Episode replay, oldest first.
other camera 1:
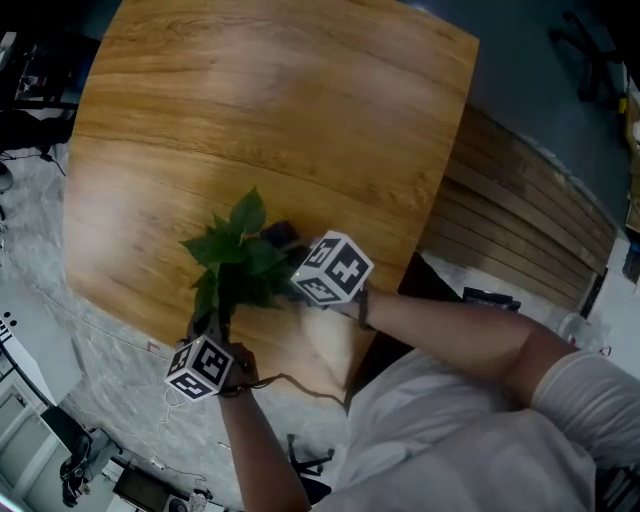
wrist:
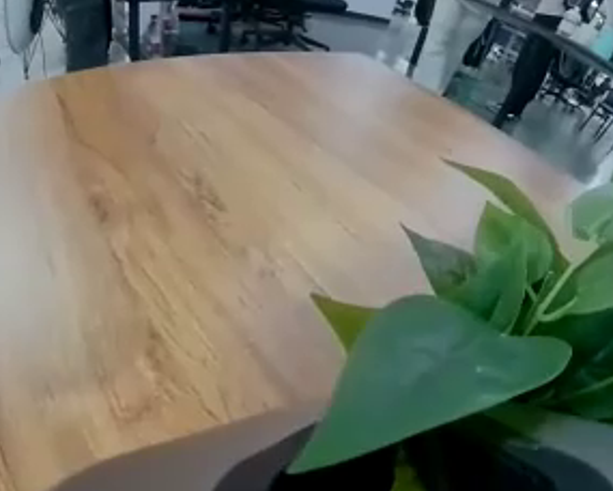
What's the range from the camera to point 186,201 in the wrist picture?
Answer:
12.4 inches.
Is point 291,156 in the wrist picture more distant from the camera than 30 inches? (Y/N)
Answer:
N.
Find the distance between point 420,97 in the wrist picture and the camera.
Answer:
25.6 inches.
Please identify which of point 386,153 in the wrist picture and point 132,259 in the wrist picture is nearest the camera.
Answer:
Point 132,259 in the wrist picture.
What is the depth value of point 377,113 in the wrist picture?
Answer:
21.2 inches.
